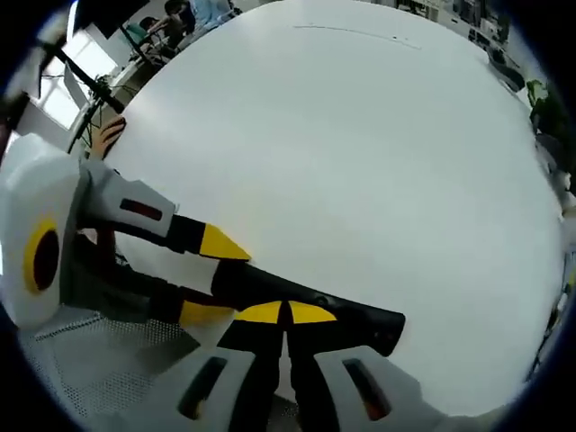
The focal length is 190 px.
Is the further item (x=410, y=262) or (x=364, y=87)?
(x=364, y=87)

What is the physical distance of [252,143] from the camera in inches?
7.51

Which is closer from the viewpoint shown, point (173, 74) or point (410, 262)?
point (410, 262)

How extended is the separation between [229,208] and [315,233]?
83 millimetres

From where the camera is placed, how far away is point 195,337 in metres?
0.135

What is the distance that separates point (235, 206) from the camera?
0.568ft

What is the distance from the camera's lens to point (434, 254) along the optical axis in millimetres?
123

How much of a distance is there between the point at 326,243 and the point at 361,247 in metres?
0.028

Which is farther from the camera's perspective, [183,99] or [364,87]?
[183,99]

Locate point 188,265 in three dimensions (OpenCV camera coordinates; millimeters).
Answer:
(-95, 48, 164)

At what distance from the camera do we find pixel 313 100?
192 millimetres

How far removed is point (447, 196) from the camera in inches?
5.18

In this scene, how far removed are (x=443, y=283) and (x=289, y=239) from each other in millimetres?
144

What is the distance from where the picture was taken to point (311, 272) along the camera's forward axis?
0.470 ft

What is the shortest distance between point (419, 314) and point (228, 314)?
0.518ft

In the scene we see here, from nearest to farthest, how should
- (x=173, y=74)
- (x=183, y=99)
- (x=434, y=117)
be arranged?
(x=434, y=117) → (x=183, y=99) → (x=173, y=74)

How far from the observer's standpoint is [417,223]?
13.4cm

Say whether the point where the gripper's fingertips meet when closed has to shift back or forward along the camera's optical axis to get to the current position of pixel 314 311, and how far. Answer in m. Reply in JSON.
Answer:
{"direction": "back", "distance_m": 0.037}

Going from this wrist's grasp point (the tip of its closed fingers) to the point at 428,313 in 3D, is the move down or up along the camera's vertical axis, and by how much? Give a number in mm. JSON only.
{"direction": "down", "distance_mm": 26}

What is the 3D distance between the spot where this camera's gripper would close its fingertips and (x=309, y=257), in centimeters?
3.0

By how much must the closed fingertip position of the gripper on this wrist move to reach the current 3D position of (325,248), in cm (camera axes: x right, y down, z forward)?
(1.9, -3.0, 1.8)

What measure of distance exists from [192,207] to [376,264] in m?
0.183

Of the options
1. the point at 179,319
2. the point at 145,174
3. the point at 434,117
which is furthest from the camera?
the point at 145,174

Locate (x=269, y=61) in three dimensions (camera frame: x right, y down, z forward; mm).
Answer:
(-28, -261, 241)

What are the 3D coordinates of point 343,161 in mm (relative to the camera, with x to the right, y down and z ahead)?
(52, -50, 163)

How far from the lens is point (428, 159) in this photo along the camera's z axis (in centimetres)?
14.5

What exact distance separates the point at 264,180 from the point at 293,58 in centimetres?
23.6
